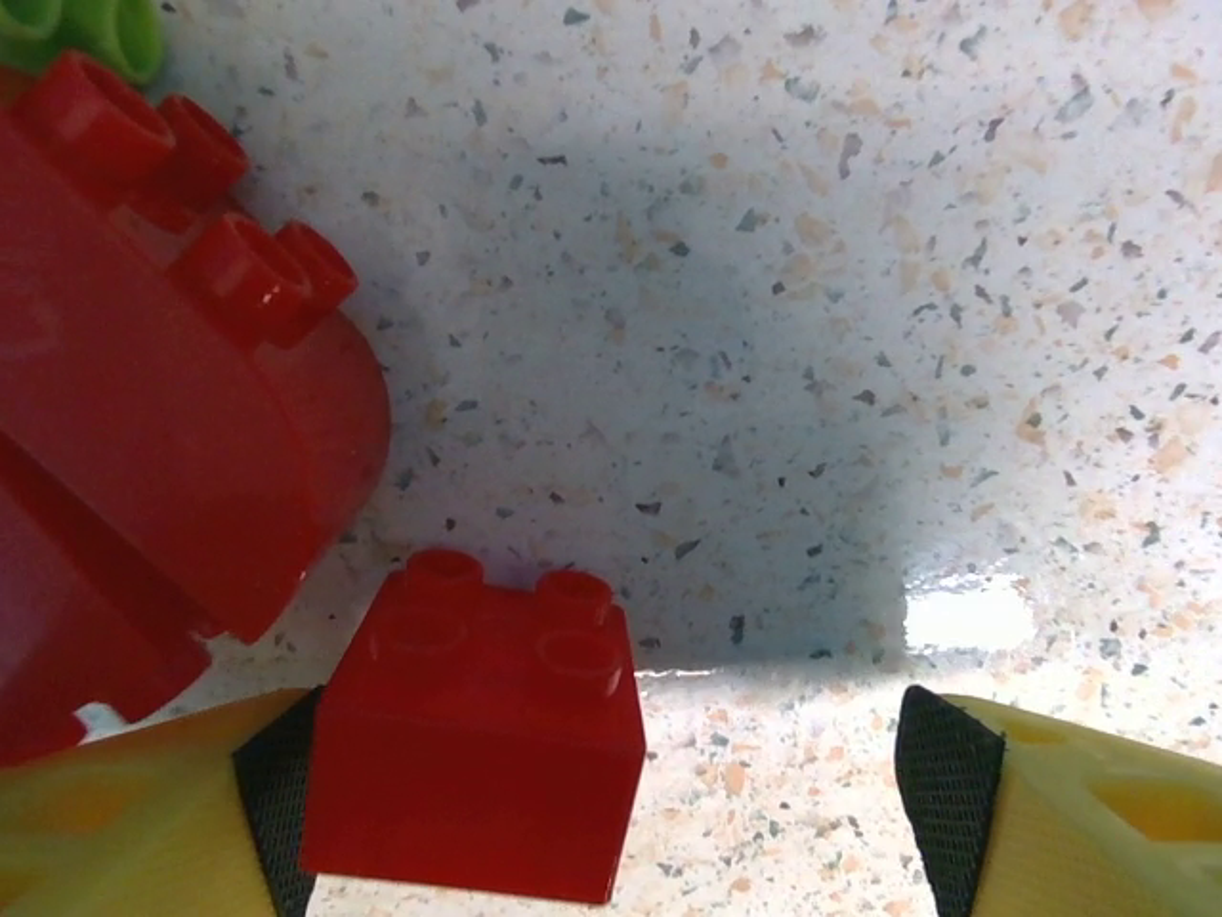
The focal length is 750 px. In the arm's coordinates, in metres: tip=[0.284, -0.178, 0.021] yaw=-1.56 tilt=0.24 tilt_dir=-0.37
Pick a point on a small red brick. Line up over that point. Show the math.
Small red brick: pixel (478, 746)
Spot straight below the gripper: (621, 730)
Offset right in the picture ~ -0.015 m
Offset up in the picture ~ 0.012 m (measured parallel to the ground, though from here the point appears below the landing spot)
Picture right, in the arm's axes = (cos(yaw), sin(yaw)) = (cos(-1.56), sin(-1.56)) = (0.011, -1.000)
Picture up, in the arm's axes = (-sin(yaw), cos(yaw)) = (1.000, 0.011)
Move = offset right * picture right + offset up * picture up = -0.015 * (0.011, -1.000) + 0.012 * (1.000, 0.011) = (0.012, 0.015) m
New position = tip + move = (0.284, -0.178) + (0.012, 0.015) = (0.296, -0.163) m
Distance to move = sqrt(0.012**2 + 0.015**2) = 0.019 m
Lined up before moving (within 0.02 m)? 0.019 < 0.02, so yes
